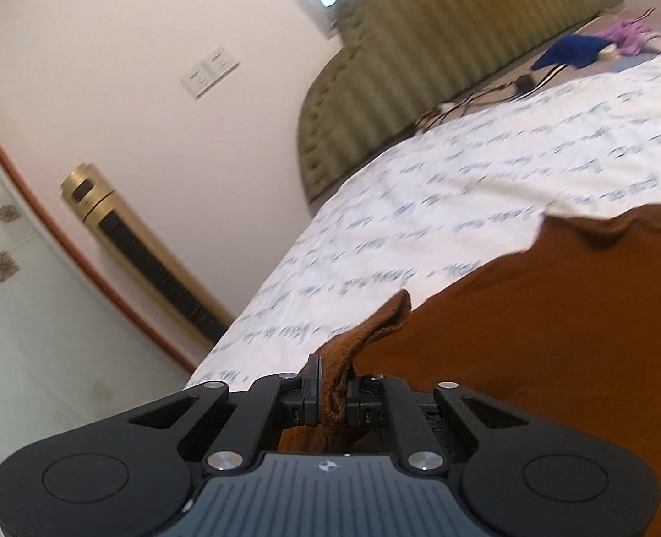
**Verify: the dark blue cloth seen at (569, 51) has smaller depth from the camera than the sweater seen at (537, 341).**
No.

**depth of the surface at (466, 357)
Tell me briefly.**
Estimated at 231 mm.

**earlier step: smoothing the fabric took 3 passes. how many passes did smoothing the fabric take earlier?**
it took 3 passes.

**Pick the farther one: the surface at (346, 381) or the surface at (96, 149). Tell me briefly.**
the surface at (96, 149)

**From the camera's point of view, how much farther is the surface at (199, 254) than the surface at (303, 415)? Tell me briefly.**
987 mm more distance.

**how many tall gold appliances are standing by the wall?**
just one

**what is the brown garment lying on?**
it's lying on the bed, on top of the white patterned bedding.

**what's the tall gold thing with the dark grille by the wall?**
it looks like a tower fan or heater.

